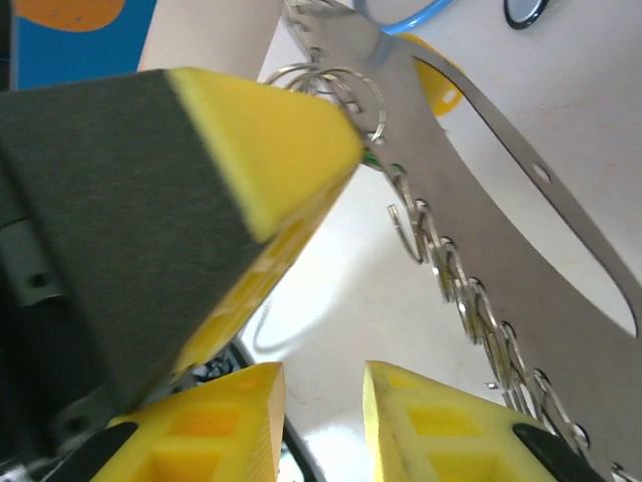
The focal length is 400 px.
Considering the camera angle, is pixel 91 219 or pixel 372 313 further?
pixel 372 313

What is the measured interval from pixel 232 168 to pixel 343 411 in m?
0.280

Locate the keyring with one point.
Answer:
(462, 293)

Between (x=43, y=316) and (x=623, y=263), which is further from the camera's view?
(x=623, y=263)

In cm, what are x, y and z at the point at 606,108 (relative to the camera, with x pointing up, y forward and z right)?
(6.8, 20.1, 14.8)

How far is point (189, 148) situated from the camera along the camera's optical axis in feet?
0.214

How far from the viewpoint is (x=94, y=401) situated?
6.7cm

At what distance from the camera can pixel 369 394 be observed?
8.6 centimetres

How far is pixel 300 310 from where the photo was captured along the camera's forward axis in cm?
36.4

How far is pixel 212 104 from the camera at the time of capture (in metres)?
0.067

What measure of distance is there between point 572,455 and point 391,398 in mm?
28

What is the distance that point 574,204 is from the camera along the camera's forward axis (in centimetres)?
20.5

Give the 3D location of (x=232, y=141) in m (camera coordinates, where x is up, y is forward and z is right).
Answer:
(0.017, 0.066, -0.014)

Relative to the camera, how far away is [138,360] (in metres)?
0.060

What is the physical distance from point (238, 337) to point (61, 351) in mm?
383

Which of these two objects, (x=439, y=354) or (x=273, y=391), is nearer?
(x=273, y=391)

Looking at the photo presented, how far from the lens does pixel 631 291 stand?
7.13 inches

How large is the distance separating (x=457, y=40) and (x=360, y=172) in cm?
12.0
